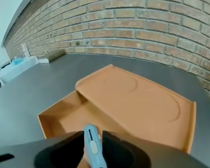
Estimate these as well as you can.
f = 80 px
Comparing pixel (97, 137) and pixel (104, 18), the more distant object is pixel (104, 18).
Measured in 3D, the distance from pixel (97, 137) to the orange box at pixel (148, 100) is 122 mm.
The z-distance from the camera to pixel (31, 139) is 130 mm.
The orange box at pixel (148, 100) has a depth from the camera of 150 mm.
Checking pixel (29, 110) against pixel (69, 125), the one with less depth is pixel (69, 125).
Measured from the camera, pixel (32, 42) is 840 mm away.
